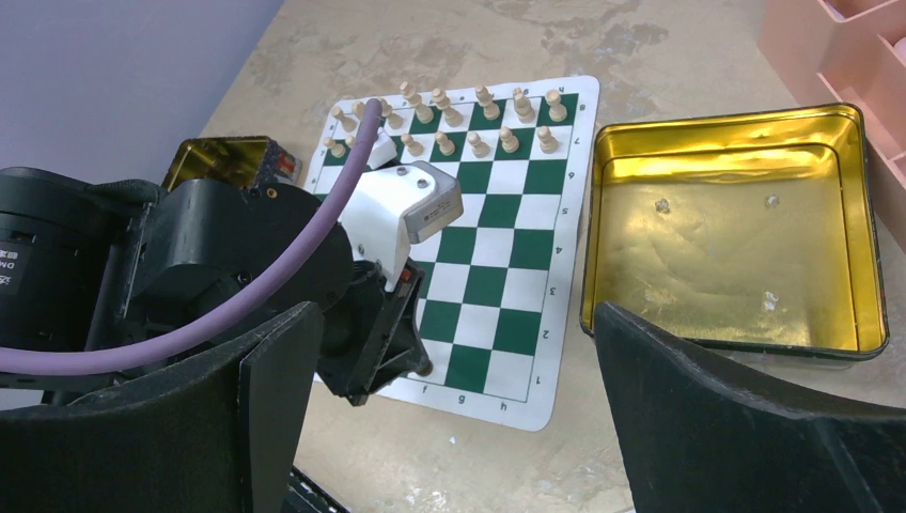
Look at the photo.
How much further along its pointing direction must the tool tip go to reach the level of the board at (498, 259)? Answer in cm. Roughly 18.6 cm ahead of the tips.
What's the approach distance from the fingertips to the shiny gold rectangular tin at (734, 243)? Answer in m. The shiny gold rectangular tin at (734, 243): 0.147 m.
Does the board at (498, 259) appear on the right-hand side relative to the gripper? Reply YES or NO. YES
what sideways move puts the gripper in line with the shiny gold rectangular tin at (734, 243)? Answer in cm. 20.7 cm to the right.
